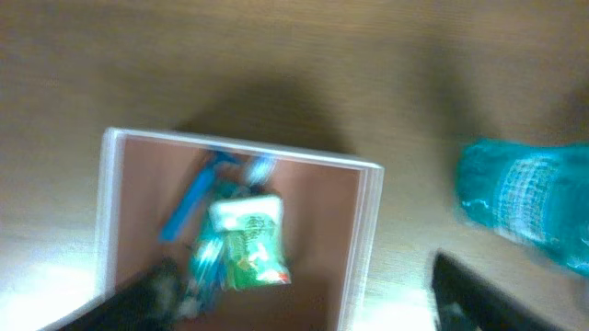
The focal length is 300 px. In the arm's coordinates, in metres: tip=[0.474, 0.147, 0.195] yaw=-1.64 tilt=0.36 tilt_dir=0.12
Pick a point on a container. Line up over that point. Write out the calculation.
Container: at (326, 183)
Where the gripper would land: (306, 184)
Error right in the image ≈ 0.020 m
Error up in the image ≈ 0.001 m
Image right, in the arm's axes = (cos(yaw), sin(yaw)) = (cos(-1.64), sin(-1.64)) = (-0.069, -0.998)
Image up, in the arm's axes = (-sin(yaw), cos(yaw)) = (0.998, -0.069)
Move = error right * image right + error up * image up = 0.020 * (-0.069, -0.998) + 0.001 * (0.998, -0.069) = (0.000, -0.020) m
Goal = tip + move = (0.474, 0.147) + (0.000, -0.020) = (0.474, 0.127) m
Distance to move = sqrt(0.000^2 + (-0.020)^2) = 0.02000 m
Lined up before moving (within 0.02 m)? 0.02000 >= 0.02, so no
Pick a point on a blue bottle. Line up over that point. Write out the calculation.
Blue bottle: at (522, 183)
Where the gripper would land: (306, 184)
Error right in the image ≈ 0.151 m
Error up in the image ≈ 0.015 m
Image right, in the arm's axes = (cos(yaw), sin(yaw)) = (cos(-1.64), sin(-1.64)) = (-0.069, -0.998)
Image up, in the arm's axes = (-sin(yaw), cos(yaw)) = (0.998, -0.069)
Move = error right * image right + error up * image up = 0.151 * (-0.069, -0.998) + 0.015 * (0.998, -0.069) = (0.005, -0.152) m
Goal = tip + move = (0.474, 0.147) + (0.005, -0.152) = (0.479, -0.005) m
Distance to move = sqrt(0.005^2 + (-0.152)^2) = 0.152 m
Lined up before moving (within 0.02 m)? 0.152 >= 0.02, so no
